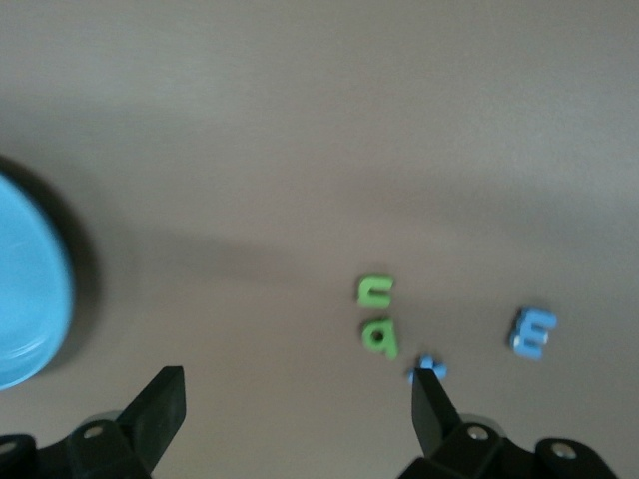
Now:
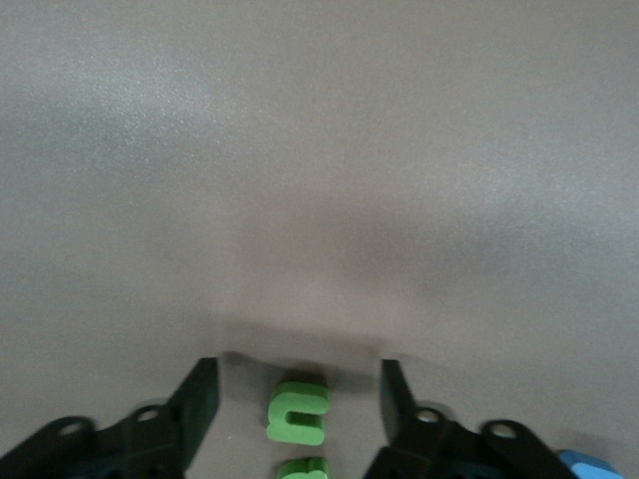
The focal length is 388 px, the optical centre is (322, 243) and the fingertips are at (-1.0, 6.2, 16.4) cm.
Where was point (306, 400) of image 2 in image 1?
[379, 283]
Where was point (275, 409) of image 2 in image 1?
[362, 288]
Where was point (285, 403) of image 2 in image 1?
[367, 285]
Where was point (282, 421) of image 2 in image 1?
[365, 296]
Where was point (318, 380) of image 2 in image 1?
[384, 273]
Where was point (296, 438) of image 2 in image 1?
[373, 305]
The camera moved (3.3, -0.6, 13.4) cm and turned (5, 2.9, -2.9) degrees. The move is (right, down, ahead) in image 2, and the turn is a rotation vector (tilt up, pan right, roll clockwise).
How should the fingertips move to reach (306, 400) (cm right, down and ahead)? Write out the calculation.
Same point in image 1: (379, 283)
Lens distortion: small
With the camera's turn undone = (379, 283) rotated by (-5, -2.9, 2.9) degrees = (357, 320)
Shift in y = 320 − 400 = -80 px
Pixels from centre = 320 − 243 = 77 px
Depth = (focal length × move down − pixels from centre × move ahead) / shift = (388 × (-0.6) − 77 × 13.4) / (-80) = (-232.8 − 1031.8) / (-80) = -1264.6 / (-80) = 15.8 cm
Right of the camera = (x − centre x) × depth / focal length = (306 − 322) × 15.8 / 388 = -0.7 cm
Down from the camera = (y − centre y) × depth / focal length = (400 − 243) × 15.8 / 388 = 6.4 cm
Offset = (right, down, depth) − fingertips = (-0.7, 6.4, 15.8) − (-1.0, 6.2, 16.4) = (0.3, 0.2, -0.6) cm
Would the fingertips close on that exact spot? yes
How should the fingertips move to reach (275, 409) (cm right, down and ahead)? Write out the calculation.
Same point in image 1: (362, 288)
Lens distortion: small
With the camera's turn undone = (362, 288) rotated by (-5, -2.9, 2.9) degrees = (339, 324)
Shift in y = 324 − 409 = -85 px
Pixels from centre = 324 − 243 = 81 px
Depth = (focal length × move down − pixels from centre × move ahead) / shift = (388 × (-0.6) − 81 × 13.4) / (-85) = (-232.8 − 1085.4) / (-85) = -1318.2 / (-85) = 15.5 cm
Right of the camera = (x − centre x) × depth / focal length = (275 − 322) × 15.5 / 388 = -1.9 cm
Down from the camera = (y − centre y) × depth / focal length = (409 − 243) × 15.5 / 388 = 6.6 cm
Offset = (right, down, depth) − fingertips = (-1.9, 6.6, 15.5) − (-1.0, 6.2, 16.4) = (-0.9, 0.4, -0.9) cm
Would the fingertips close on that exact spot? yes
